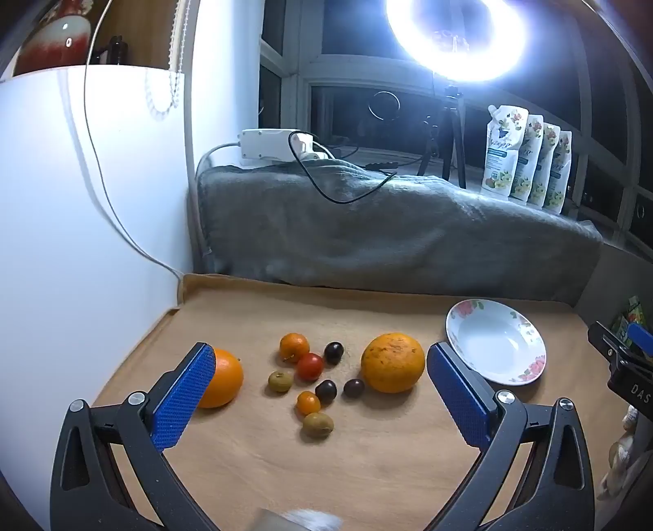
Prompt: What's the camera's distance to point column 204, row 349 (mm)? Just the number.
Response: 99

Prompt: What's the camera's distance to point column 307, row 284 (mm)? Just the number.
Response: 403

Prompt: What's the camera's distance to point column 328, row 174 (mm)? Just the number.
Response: 333

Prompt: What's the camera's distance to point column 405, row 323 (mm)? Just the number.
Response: 359

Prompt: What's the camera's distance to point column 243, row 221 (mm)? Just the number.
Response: 388

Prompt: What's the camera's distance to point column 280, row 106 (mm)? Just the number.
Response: 874

